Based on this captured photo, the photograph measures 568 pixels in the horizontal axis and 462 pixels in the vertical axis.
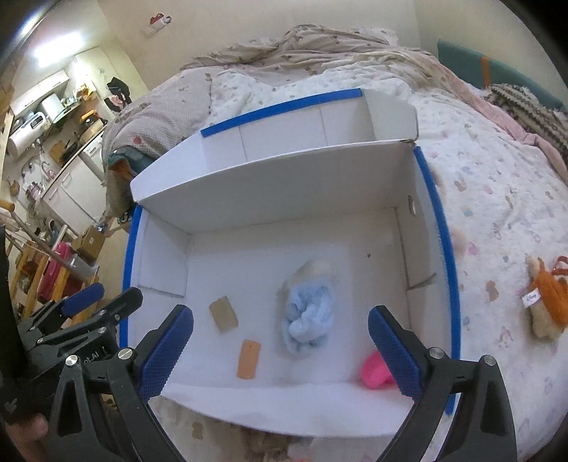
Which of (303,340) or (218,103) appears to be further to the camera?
(218,103)

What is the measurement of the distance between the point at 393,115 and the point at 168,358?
11.65 inches

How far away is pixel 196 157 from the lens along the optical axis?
0.39 m

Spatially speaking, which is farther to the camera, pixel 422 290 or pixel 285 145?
pixel 285 145

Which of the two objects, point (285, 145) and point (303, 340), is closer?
point (303, 340)

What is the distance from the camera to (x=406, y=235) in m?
0.23

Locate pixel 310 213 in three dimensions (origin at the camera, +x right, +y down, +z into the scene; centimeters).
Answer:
(3.7, -4.4, 27.9)

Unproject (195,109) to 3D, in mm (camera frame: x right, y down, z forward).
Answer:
(-308, -486, 618)

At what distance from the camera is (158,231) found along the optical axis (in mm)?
280

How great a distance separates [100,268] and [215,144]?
71.06 inches

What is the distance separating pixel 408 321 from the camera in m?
0.21

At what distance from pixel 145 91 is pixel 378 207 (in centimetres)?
392.3

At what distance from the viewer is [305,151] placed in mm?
179

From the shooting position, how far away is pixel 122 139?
40.5cm

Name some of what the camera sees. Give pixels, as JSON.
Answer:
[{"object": "orange-clad plush toy", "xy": [547, 302]}]

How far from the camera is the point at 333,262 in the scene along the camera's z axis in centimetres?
26.2

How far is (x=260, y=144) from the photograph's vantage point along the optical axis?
386 mm

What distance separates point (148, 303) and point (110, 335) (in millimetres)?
170
